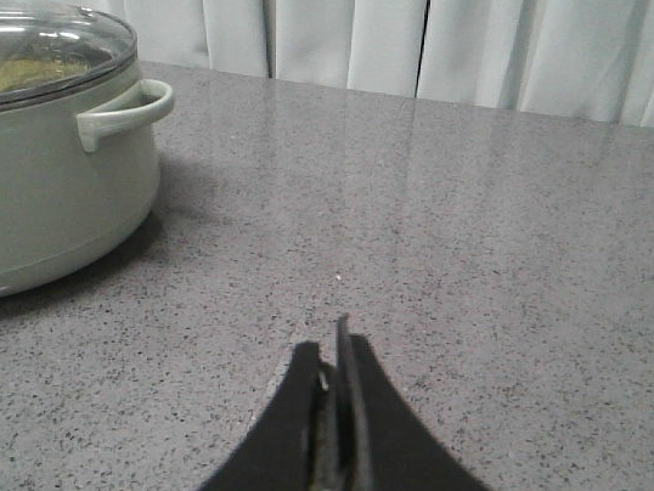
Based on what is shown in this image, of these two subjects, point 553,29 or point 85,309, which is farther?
point 553,29

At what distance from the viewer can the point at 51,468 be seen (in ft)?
0.966

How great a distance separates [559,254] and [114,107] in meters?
0.342

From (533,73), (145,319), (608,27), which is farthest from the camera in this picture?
(533,73)

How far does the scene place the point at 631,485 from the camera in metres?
0.303

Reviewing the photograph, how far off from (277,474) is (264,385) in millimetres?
278

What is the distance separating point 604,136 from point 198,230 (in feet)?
1.552

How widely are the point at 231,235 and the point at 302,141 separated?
0.193 m

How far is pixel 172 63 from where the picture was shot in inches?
32.65

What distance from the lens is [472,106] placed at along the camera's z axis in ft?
2.425

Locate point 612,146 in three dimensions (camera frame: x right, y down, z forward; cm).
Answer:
(30.9, -10.8, 65.4)

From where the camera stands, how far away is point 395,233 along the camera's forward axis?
0.486 metres

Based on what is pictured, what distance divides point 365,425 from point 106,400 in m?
0.284

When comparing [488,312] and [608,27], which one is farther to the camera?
[608,27]

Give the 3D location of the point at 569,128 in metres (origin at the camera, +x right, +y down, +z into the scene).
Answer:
(0.280, -0.135, 0.692)

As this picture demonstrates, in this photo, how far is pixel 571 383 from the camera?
1.174 feet

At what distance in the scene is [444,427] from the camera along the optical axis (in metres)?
0.326

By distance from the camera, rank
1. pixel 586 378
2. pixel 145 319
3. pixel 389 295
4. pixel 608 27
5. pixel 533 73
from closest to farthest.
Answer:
pixel 586 378 < pixel 145 319 < pixel 389 295 < pixel 608 27 < pixel 533 73

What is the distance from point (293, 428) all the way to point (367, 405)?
1.2 centimetres

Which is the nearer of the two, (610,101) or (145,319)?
(145,319)

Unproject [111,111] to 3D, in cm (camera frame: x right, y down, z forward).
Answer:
(-13.2, -8.2, 36.4)

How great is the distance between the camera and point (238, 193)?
1.738 feet

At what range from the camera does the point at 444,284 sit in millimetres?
431
